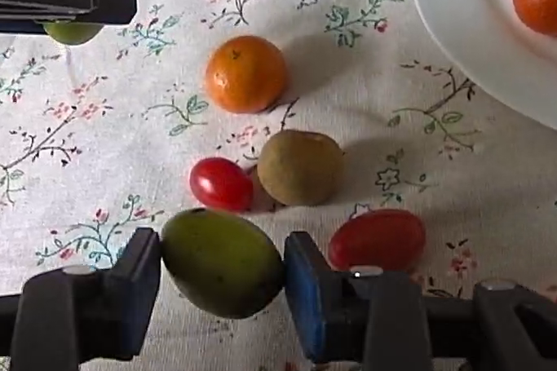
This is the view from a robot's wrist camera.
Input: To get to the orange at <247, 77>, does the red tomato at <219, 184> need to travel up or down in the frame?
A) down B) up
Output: B
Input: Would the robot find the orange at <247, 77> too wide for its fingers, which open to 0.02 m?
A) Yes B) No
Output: A
